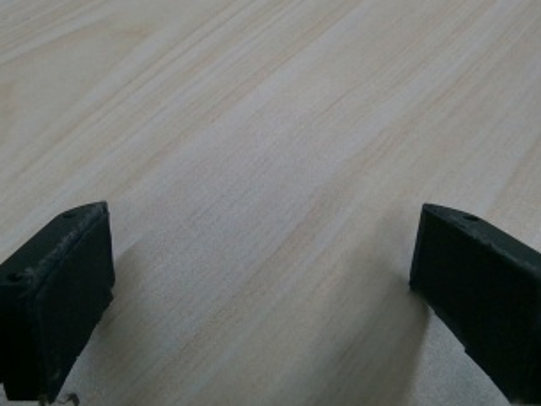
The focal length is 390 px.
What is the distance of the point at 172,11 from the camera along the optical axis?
0.153 metres

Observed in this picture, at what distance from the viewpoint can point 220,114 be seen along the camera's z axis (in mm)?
131

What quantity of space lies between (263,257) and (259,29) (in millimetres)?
95

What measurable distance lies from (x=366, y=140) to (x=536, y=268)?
0.236ft

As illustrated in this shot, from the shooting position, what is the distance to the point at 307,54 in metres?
0.148

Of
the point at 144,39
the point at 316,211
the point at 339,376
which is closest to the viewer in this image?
the point at 339,376

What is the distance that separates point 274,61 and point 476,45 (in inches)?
3.15

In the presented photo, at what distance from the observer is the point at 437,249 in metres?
0.087

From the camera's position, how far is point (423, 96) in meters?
0.143

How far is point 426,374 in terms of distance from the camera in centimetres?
9.9

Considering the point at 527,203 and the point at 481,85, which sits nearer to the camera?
the point at 527,203

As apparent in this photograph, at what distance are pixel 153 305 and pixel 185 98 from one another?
0.072 metres

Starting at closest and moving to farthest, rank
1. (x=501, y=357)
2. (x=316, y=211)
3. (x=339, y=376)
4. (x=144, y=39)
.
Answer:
1. (x=501, y=357)
2. (x=339, y=376)
3. (x=316, y=211)
4. (x=144, y=39)

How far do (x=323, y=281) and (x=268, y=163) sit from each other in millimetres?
40

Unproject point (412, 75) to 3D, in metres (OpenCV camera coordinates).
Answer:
(0.052, -0.047, 0.147)

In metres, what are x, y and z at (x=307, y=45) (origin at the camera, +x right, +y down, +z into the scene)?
(0.014, -0.061, 0.150)

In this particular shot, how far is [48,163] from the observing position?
0.116 metres

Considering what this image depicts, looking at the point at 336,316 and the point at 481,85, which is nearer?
the point at 336,316

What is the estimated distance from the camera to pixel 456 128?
5.39 inches

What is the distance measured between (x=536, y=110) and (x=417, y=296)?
0.086m

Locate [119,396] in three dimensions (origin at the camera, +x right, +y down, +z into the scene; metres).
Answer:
(-0.036, 0.047, 0.089)

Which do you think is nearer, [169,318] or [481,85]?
[169,318]

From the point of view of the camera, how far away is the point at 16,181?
0.367ft
